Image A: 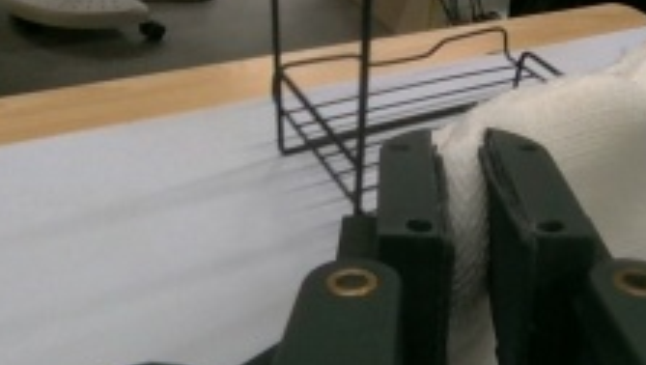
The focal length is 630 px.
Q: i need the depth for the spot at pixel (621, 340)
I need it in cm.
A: Approx. 5.9 cm
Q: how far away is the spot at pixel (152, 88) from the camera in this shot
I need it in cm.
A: Approx. 51.6 cm
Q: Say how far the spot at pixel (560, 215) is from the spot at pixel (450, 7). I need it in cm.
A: Approx. 180.4 cm
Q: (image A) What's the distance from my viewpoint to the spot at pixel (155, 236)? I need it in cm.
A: Approx. 35.6 cm
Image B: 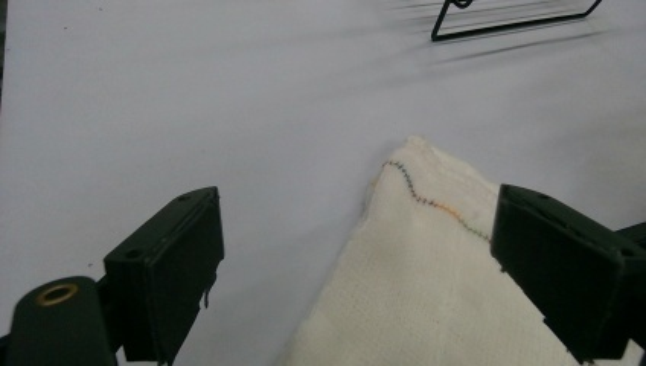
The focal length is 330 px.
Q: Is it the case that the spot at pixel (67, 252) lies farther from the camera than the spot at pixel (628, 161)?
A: No
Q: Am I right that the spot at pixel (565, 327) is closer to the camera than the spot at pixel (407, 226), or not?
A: Yes
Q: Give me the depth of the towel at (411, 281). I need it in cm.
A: Approx. 15.3 cm
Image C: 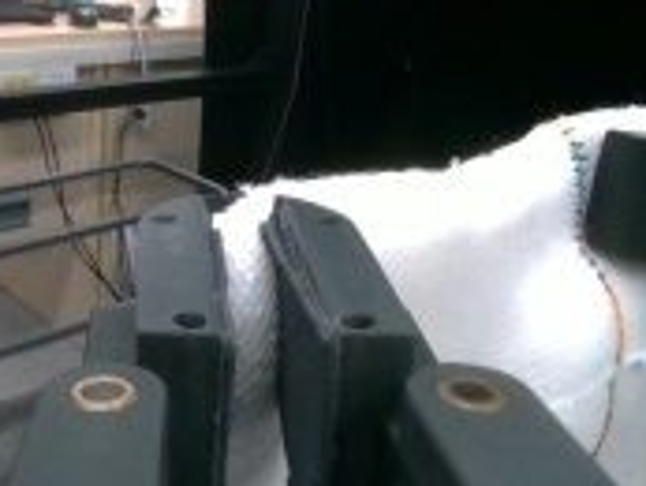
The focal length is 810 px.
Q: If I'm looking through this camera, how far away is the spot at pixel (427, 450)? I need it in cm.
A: Approx. 6.7 cm
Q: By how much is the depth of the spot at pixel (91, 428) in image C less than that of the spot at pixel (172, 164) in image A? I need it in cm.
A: 34.4 cm
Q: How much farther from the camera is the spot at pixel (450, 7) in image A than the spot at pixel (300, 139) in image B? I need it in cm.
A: 158.1 cm
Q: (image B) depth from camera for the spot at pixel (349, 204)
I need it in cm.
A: Approx. 17.2 cm
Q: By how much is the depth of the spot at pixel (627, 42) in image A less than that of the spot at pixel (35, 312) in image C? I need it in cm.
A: 131.2 cm
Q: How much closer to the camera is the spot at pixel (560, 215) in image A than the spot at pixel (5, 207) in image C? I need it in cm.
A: 144.1 cm
